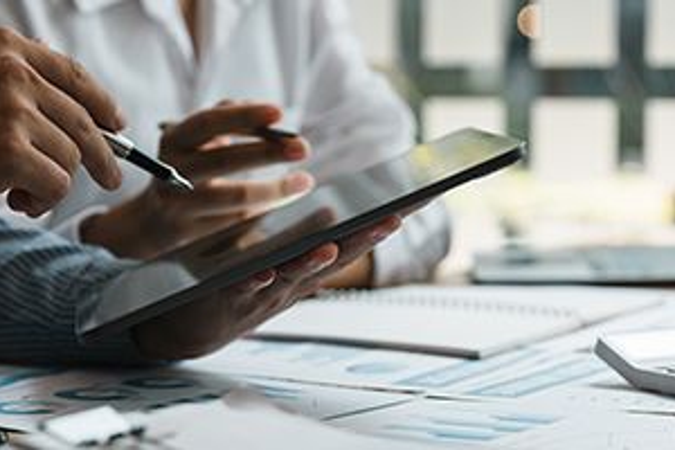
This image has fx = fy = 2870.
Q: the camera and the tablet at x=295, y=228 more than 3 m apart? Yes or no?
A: No.
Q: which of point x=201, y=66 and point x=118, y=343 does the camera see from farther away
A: The farther one is point x=201, y=66.
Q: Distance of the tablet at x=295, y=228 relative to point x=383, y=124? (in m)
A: Somewhere around 0.61 m.
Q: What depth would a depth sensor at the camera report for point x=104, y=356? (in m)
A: Approximately 1.54 m.
